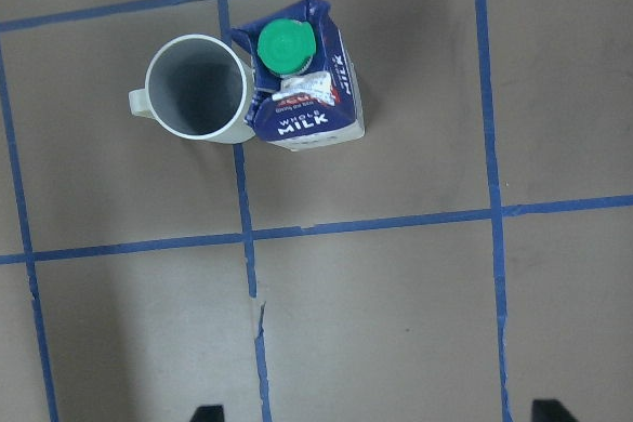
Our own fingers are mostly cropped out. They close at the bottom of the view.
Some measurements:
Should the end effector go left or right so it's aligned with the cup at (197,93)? Left
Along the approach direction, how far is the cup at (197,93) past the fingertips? 343 millimetres
